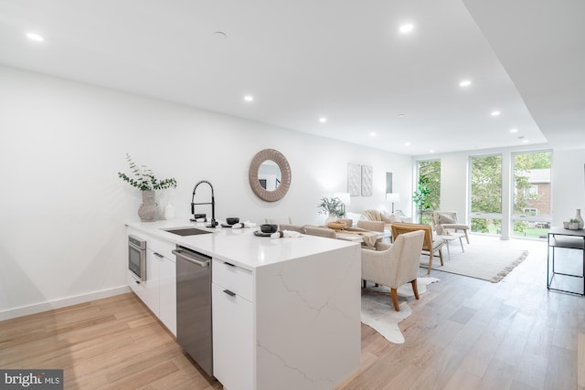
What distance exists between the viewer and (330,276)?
5.63ft

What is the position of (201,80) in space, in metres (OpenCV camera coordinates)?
(-1.09, -1.37, 3.13)

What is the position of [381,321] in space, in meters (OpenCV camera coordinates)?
(0.91, 1.29, 2.67)

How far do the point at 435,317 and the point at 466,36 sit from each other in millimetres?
2695

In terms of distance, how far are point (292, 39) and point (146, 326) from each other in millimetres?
3020

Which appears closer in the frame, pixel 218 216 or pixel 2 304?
pixel 2 304

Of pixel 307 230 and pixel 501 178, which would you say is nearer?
pixel 307 230

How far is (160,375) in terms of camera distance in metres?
1.87

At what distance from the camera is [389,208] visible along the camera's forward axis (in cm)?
839

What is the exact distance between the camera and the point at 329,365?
1714 mm

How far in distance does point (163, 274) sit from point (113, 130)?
2172 millimetres

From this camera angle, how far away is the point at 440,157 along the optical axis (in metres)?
8.73

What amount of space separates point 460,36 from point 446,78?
87 cm

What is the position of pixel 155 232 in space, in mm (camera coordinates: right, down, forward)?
(-1326, 364, 2541)

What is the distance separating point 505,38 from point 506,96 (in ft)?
7.35

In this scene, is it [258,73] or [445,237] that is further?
[445,237]

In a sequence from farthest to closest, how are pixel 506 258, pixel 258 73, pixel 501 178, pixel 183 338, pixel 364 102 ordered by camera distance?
pixel 501 178
pixel 506 258
pixel 364 102
pixel 258 73
pixel 183 338

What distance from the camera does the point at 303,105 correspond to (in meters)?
4.01

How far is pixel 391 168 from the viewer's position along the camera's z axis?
332 inches

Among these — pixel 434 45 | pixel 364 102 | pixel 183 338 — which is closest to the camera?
pixel 183 338

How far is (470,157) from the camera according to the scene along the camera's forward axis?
8.19 metres

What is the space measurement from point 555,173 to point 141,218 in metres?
9.31

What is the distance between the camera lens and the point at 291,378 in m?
1.49
